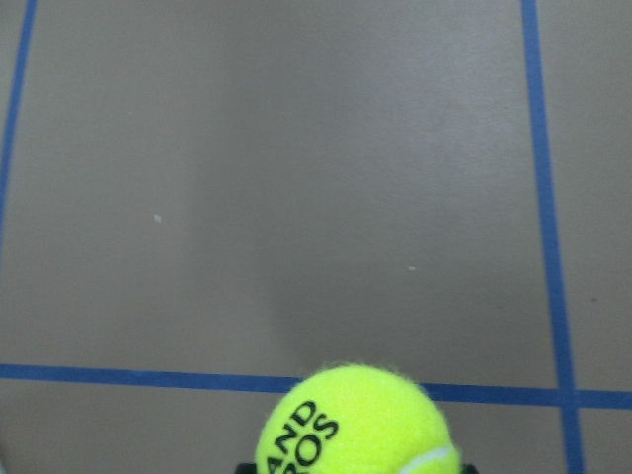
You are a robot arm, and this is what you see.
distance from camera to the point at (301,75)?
The depth is 36.0 centimetres.

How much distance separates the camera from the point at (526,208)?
Roughly 30.5 centimetres.

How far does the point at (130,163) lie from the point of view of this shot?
It's about 37.6 centimetres away.

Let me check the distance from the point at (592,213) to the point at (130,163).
34.6 centimetres

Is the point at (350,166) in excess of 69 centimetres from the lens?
no

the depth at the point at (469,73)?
The point at (469,73) sits about 33.2 centimetres away.

